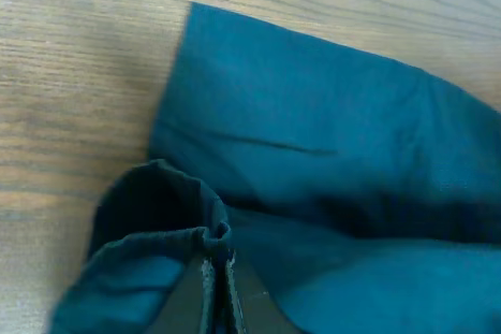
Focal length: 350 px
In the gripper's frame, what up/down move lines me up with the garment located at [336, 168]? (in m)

0.087 m down

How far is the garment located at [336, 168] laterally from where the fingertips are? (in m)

0.104 m right

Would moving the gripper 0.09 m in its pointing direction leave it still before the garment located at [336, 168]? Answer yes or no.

Yes

